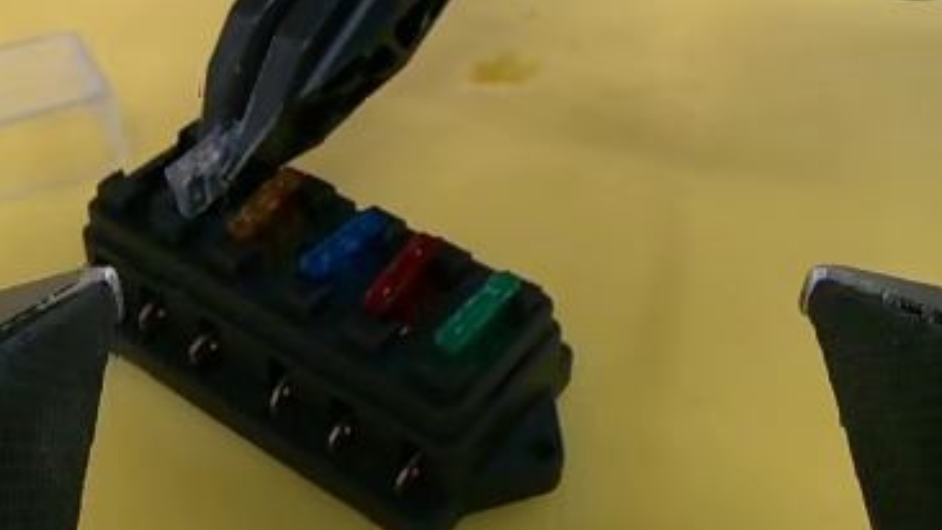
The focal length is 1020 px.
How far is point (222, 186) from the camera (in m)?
0.19
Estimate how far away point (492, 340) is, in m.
0.17
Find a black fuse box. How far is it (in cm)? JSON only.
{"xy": [392, 364], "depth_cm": 16.7}
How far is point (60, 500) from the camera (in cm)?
8.6
